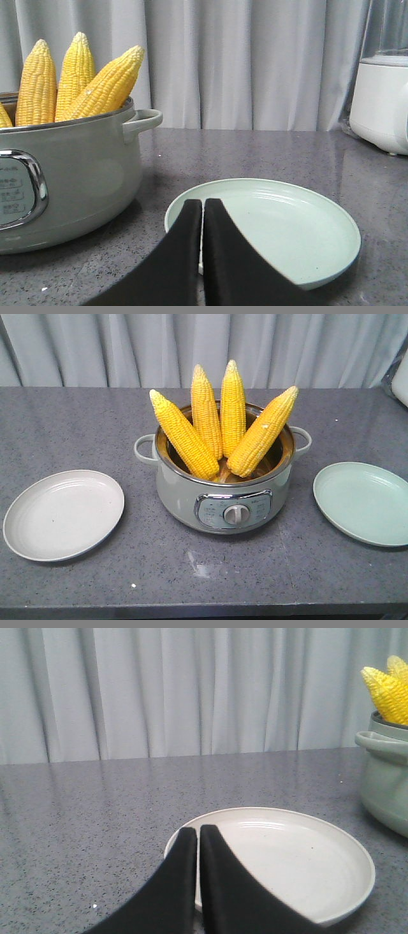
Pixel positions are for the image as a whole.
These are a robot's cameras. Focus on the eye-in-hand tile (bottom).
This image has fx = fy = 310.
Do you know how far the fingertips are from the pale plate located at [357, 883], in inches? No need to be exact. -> 9 inches
